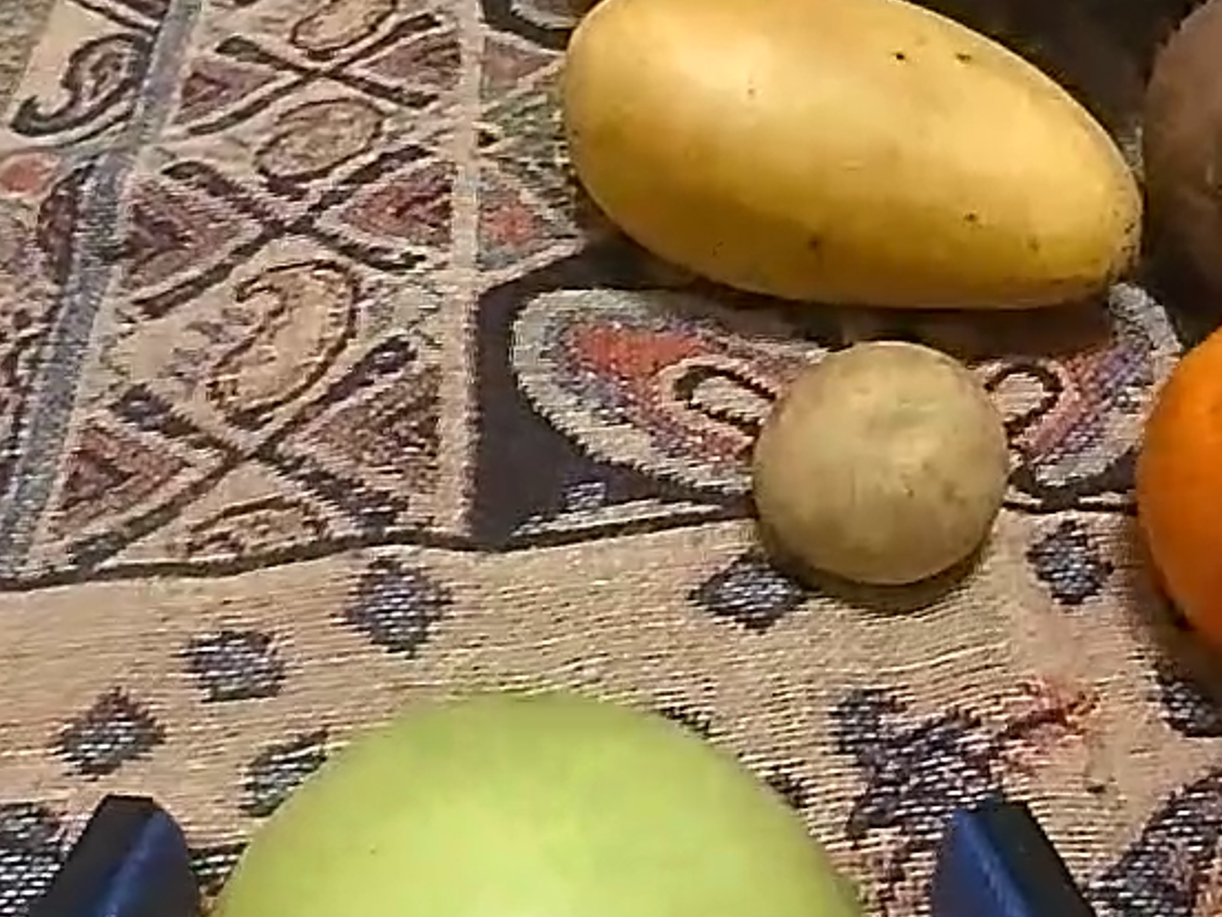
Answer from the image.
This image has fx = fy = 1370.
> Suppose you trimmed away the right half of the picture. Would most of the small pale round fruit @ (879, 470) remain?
No
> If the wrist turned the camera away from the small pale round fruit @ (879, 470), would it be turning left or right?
Left
